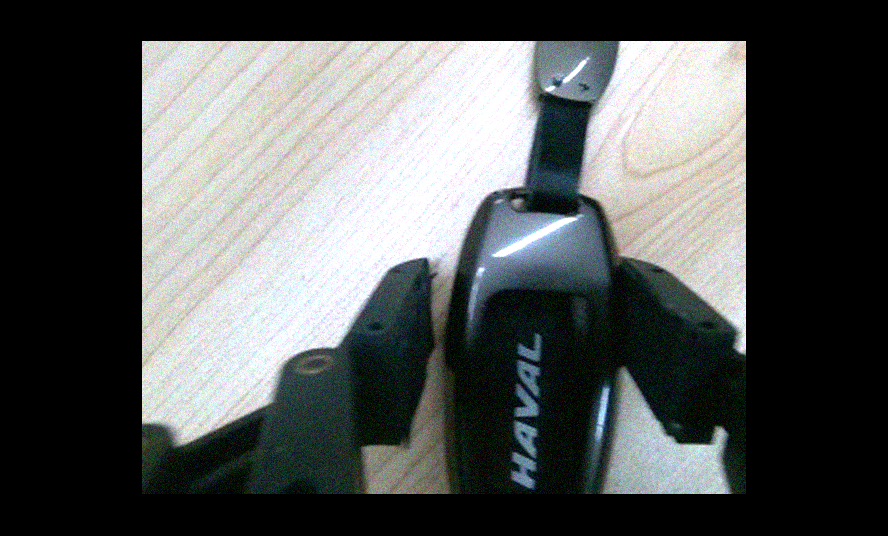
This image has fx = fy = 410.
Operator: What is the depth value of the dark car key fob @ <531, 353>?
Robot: I'd estimate 8.2 centimetres.
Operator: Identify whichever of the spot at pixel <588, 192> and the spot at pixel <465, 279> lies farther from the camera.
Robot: The spot at pixel <588, 192> is the farther one.
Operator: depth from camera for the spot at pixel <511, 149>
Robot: Looks like 10.8 centimetres.
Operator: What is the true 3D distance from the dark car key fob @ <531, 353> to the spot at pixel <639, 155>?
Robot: About 6.2 centimetres apart.
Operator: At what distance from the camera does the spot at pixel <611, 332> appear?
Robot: About 8.2 centimetres.
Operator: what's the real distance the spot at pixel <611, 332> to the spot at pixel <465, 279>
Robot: About 3.2 centimetres apart.
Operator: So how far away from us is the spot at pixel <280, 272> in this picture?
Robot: Somewhere near 11.5 centimetres.
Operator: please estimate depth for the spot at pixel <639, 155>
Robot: I'd estimate 10.4 centimetres.
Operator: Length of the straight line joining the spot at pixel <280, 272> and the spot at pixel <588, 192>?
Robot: Roughly 8.5 centimetres.
